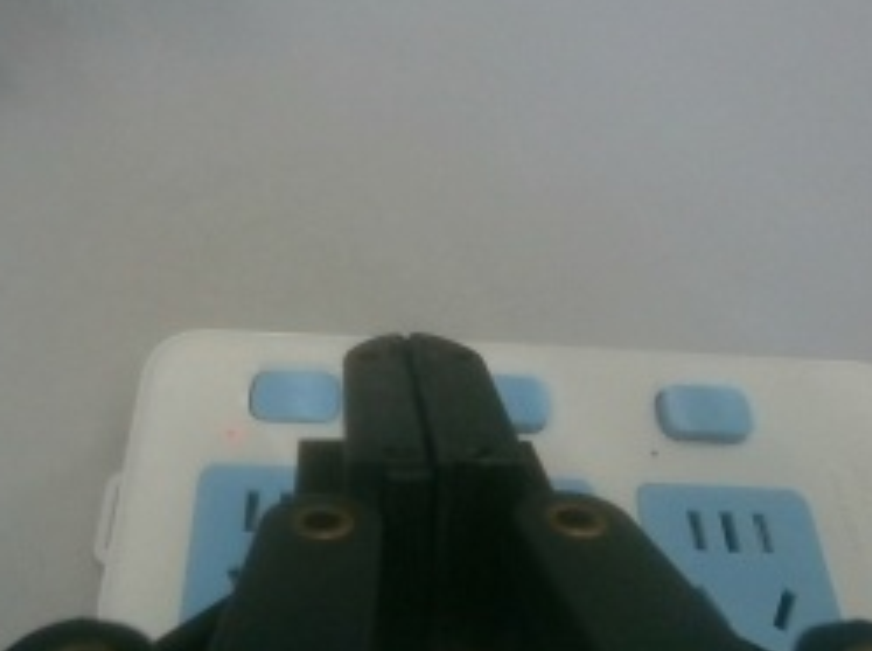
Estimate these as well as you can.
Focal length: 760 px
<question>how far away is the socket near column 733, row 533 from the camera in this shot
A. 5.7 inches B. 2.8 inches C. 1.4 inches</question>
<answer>A.</answer>
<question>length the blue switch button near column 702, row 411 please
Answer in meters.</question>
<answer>0.020 meters.</answer>
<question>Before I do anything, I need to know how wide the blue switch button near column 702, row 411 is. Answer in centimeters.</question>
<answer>1.2 centimeters.</answer>
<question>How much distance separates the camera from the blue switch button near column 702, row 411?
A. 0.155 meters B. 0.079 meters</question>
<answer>A.</answer>
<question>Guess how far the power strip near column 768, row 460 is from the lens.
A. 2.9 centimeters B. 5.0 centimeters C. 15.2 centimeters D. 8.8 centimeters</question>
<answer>C.</answer>
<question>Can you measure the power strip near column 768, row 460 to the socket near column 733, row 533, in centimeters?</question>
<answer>1.9 centimeters.</answer>
